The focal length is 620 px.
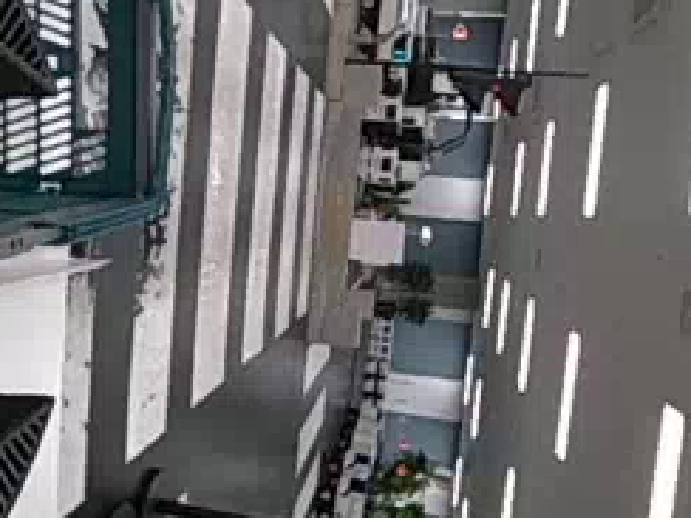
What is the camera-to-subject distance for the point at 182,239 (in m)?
2.812

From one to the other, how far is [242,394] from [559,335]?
4.111 meters

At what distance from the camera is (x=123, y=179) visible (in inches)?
15.75

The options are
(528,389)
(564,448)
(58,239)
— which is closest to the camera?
(58,239)

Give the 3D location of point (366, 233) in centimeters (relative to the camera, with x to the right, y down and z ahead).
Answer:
(26.9, -36.7, 880.2)

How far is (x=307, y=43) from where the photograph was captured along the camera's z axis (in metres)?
5.174

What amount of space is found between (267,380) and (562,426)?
10.221 ft

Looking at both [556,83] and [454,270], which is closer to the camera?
[556,83]

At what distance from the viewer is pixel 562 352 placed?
6.759 metres

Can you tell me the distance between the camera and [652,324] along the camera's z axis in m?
4.422

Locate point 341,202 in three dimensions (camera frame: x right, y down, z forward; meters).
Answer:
(-0.076, -0.694, 7.527)

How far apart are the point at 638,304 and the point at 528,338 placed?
12.773 ft

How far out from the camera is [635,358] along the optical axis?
4668mm

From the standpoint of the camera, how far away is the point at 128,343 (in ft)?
7.759

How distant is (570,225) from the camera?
6.923 meters

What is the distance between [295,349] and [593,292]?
281.1 cm

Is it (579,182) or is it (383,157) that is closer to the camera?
(579,182)

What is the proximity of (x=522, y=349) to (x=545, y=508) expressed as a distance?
2.560 meters

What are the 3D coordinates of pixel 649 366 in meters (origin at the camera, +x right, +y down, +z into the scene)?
(2.030, 0.724, 4.424)

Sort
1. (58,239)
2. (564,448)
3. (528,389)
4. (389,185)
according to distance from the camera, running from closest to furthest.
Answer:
(58,239), (564,448), (528,389), (389,185)

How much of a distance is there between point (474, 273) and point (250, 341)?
10.541 meters

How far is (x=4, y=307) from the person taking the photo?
48.3cm

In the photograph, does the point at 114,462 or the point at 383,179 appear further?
the point at 383,179
